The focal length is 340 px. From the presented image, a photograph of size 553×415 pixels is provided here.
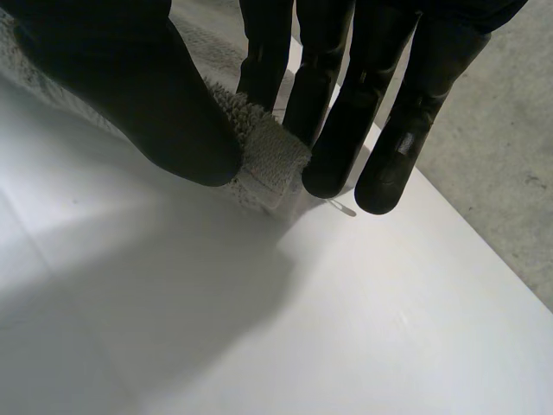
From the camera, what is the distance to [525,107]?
18.46 inches

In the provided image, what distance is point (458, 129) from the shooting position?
0.520 m

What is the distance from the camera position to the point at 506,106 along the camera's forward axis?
480 mm

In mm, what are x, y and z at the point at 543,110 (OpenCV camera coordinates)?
(369, -129, 459)

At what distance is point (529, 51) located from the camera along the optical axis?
45.2 centimetres

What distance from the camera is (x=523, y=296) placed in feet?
1.547

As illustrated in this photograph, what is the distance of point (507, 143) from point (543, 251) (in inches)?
6.65

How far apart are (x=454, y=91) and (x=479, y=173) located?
5.16 inches

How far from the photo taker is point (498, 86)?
479 mm

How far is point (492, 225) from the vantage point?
1.733 ft

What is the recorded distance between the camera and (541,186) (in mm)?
483

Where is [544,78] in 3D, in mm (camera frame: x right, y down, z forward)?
(363, -169, 451)

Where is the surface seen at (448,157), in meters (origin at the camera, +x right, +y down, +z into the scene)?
(0.278, -0.074, 0.537)

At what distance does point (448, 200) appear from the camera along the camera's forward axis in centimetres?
55.1
